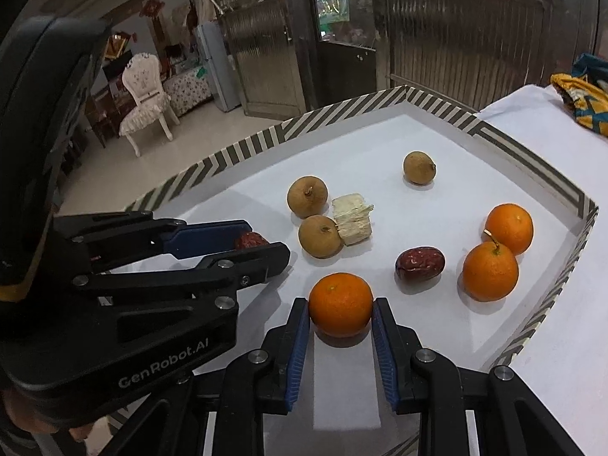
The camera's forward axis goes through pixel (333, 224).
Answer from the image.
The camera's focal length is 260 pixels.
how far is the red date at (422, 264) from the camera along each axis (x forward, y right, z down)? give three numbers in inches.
[5.1, 1.8, 0.5]
